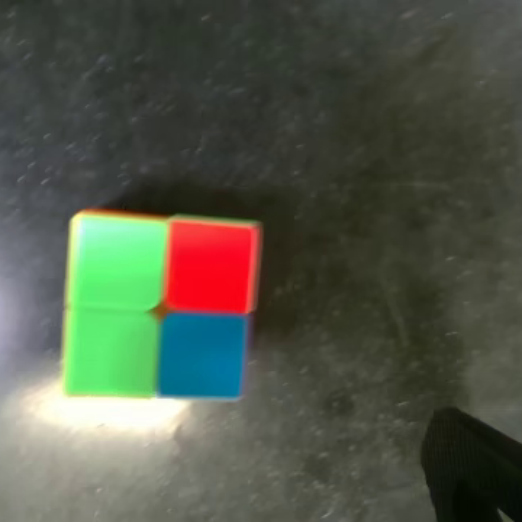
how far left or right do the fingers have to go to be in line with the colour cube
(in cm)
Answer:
1.1 cm to the left
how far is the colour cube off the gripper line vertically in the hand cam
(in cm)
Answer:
1.2 cm up
